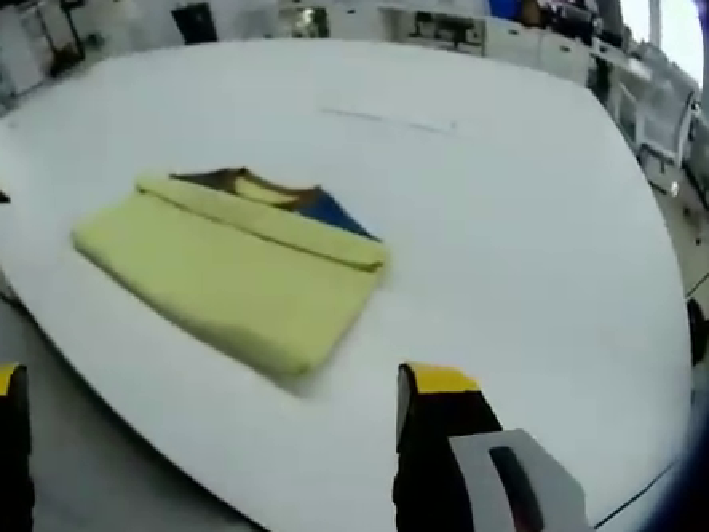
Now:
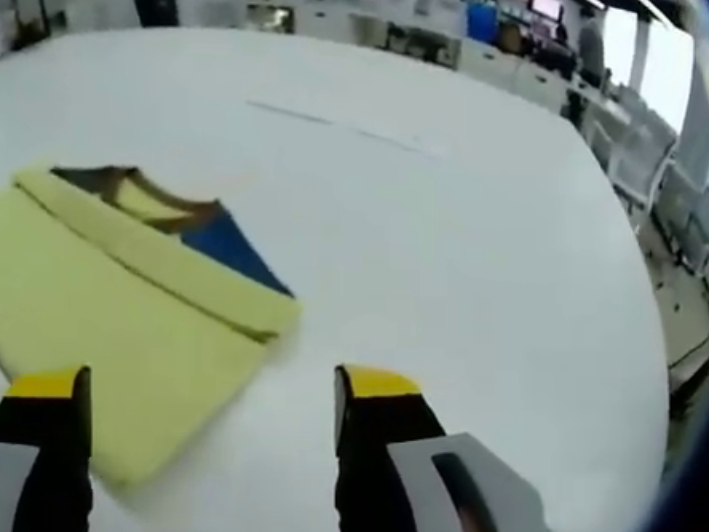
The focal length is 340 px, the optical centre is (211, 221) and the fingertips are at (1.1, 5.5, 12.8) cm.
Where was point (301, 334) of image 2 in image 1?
[395, 268]
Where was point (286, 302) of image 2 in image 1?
[381, 246]
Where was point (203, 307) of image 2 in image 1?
[327, 256]
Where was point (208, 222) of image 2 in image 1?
[315, 201]
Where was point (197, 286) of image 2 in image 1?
[319, 243]
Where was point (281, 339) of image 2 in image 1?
[385, 269]
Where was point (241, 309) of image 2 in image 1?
[353, 253]
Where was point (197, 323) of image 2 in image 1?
[325, 267]
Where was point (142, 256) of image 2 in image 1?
[276, 228]
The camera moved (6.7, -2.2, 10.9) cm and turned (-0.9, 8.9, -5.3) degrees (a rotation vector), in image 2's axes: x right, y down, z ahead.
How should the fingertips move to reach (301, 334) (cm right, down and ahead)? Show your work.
Same point in image 1: (395, 268)
Lens distortion: large, but it mostly cancels out here
Without the rotation = (395, 268) rotated by (0.9, -8.9, 5.3) degrees = (327, 273)
Disparity in y = 273 − 334 = -61 px
Pixels from centre = 273 − 221 = 52 px
Depth = (focal length × move down − pixels from centre × move ahead) ÷ disparity = (340 × (-2.2) − 52 × 10.9) ÷ (-61) = (-748 − 566.8) ÷ (-61) = -1314.8 ÷ (-61) = 21.6 cm
Right of the camera ≈ 6.1 cm
Down from the camera ≈ 7.7 cm
Offset = (right, down, depth) − fingertips = (6.1, 7.7, 21.6) − (1.1, 5.5, 12.8) = (5.0, 2.2, 8.8) cm
Between the fingers? no
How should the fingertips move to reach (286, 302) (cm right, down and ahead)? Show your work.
Same point in image 1: (381, 246)
Lens distortion: large, but it mostly cancels out here
Without the rotation = (381, 246) rotated by (0.9, -8.9, 5.3) degrees = (317, 252)
Disparity in y = 252 − 302 = -50 px
Pixels from centre = 252 − 221 = 31 px
Depth = (focal length × move down − pixels from centre × move ahead) ÷ disparity = (340 × (-2.2) − 31 × 10.9) ÷ (-50) = (-748 − 337.9) ÷ (-50) = -1085.9 ÷ (-50) = 21.7 cm
Right of the camera ≈ 5.0 cm
Down from the camera ≈ 5.4 cm
Offset = (right, down, depth) − fingertips = (5.0, 5.4, 21.7) − (1.1, 5.5, 12.8) = (3.9, -0.1, 8.9) cm
Between the fingers? no
